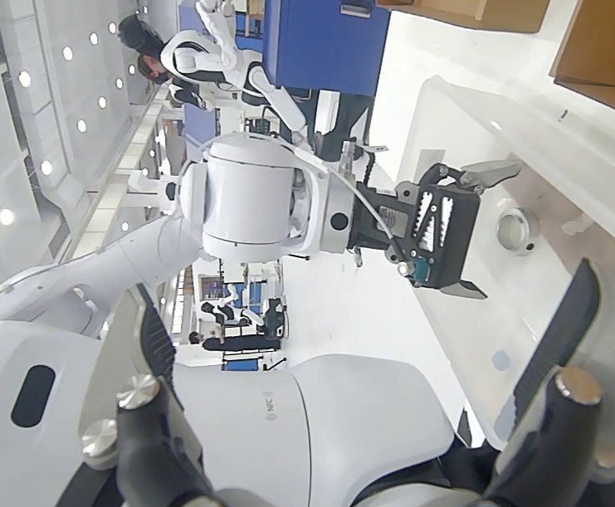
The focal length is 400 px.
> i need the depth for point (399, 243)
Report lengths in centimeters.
About 29.2cm.
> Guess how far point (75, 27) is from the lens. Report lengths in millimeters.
About 5389mm.
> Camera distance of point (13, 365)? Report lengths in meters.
About 0.376m.
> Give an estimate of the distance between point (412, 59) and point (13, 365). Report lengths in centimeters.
About 64.0cm.
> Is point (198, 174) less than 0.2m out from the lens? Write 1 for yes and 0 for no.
0
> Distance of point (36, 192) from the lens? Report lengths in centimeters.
About 497.5cm.
